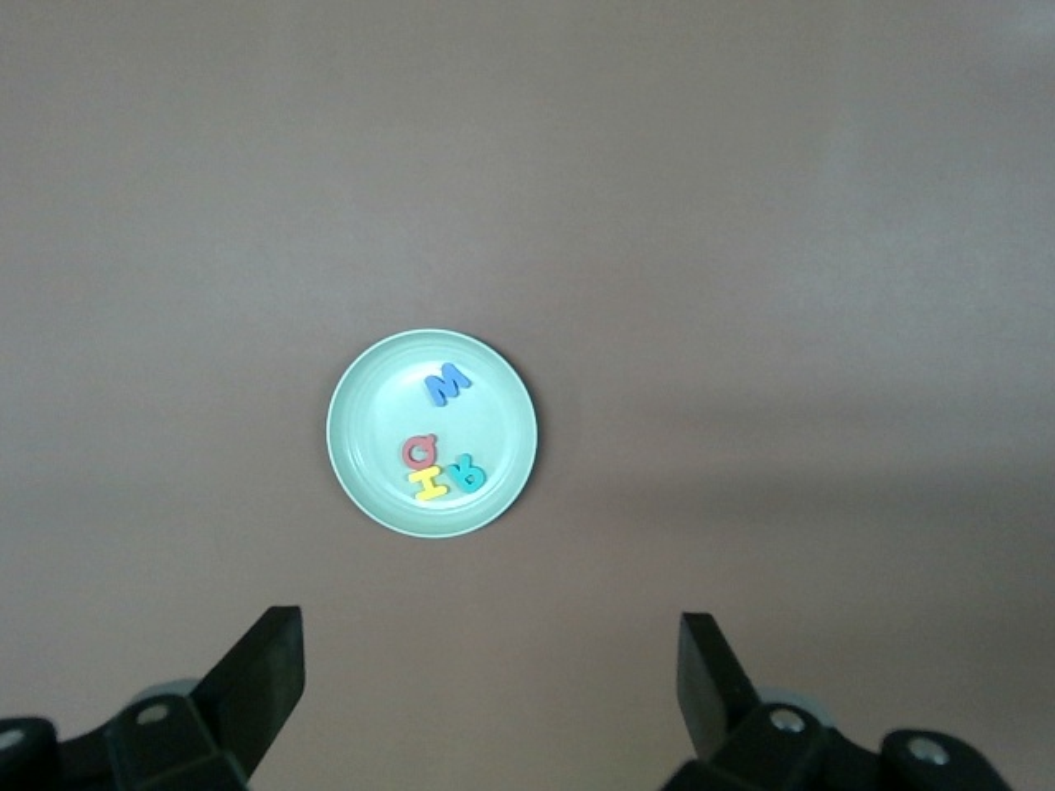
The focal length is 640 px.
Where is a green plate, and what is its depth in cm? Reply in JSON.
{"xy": [431, 421], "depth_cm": 62.2}
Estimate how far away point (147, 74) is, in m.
0.60
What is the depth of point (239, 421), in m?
0.63
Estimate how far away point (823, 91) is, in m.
0.59
